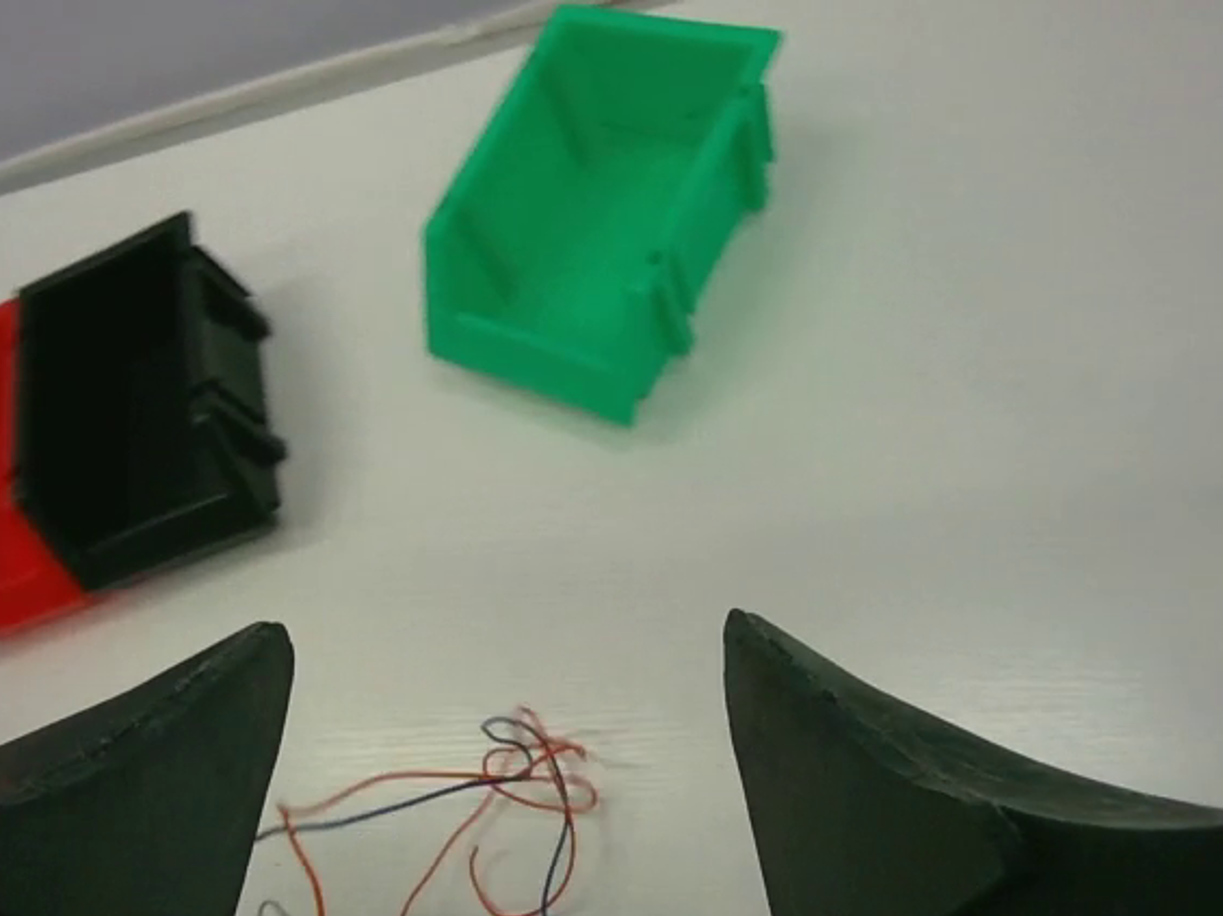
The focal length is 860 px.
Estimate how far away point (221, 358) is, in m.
0.456
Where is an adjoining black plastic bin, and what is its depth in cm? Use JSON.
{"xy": [148, 449], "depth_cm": 51.3}
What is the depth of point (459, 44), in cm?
56.2
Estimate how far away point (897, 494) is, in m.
0.368
